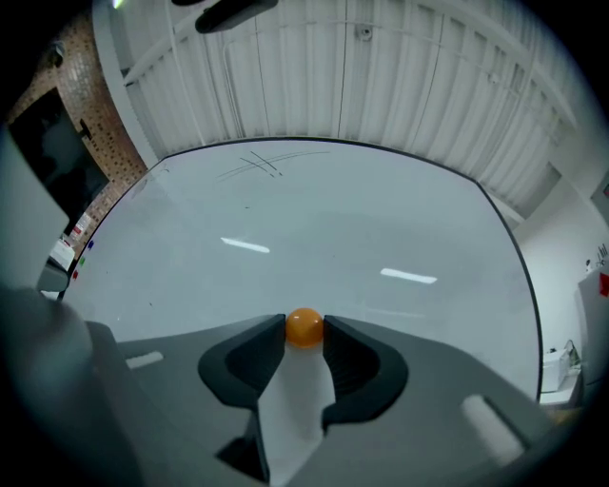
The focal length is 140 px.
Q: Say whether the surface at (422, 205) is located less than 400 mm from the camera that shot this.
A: Yes.
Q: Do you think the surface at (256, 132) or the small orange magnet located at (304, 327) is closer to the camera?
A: The small orange magnet located at (304, 327).
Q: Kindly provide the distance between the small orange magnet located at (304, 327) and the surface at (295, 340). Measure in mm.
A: 13 mm.
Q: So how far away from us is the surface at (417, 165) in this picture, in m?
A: 0.28 m.
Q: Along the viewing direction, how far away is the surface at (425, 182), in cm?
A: 23 cm.
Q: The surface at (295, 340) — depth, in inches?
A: 4 in.
